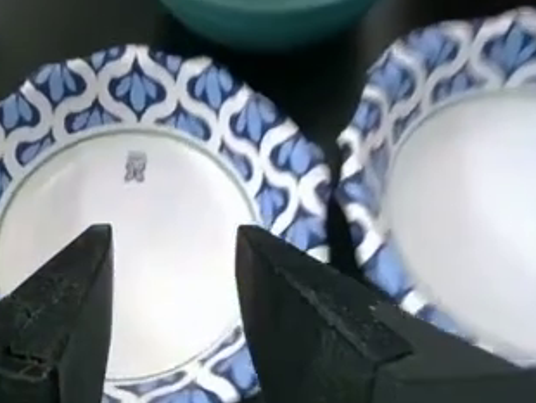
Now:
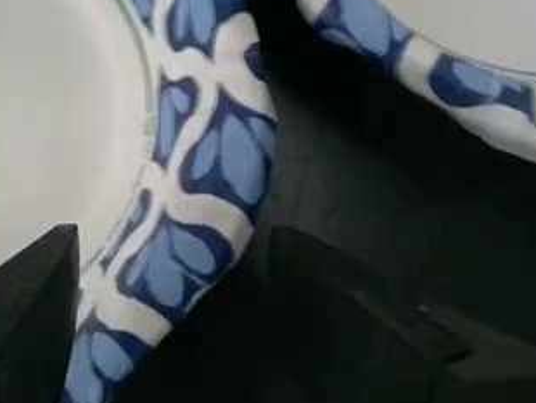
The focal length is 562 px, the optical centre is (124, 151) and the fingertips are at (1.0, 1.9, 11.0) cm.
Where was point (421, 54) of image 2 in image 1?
[415, 301]
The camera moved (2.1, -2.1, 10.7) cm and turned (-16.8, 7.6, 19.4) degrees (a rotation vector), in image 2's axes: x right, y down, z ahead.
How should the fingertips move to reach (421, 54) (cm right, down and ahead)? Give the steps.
In image 1: (415, 301)
Lens distortion: small
With the camera's turn undone = (415, 301) rotated by (16.8, -7.6, -19.4) degrees = (328, 47)
Shift in x = 328 − 421 = -93 px
Pixels from centre = 328 − 124 = 204 px
Depth = (focal length × move right − pixels from centre × move ahead) ÷ shift = (562 × 2.1 − 204 × 10.7) ÷ (-93) = (1180.2 − 2182.8) ÷ (-93) = -1002.6 ÷ (-93) = 10.8 cm
Right of the camera = (x − centre x) × depth ÷ focal length = (421 − 124) × 10.8 ÷ 562 = 5.7 cm
Down from the camera = (y − centre y) × depth ÷ focal length = (54 − 151) × 10.8 ÷ 562 = -1.9 cm
Offset = (right, down, depth) − fingertips = (5.7, -1.9, 10.8) − (1.0, 1.9, 11.0) = (4.7, -3.8, -0.2) cm
Between the fingers? no
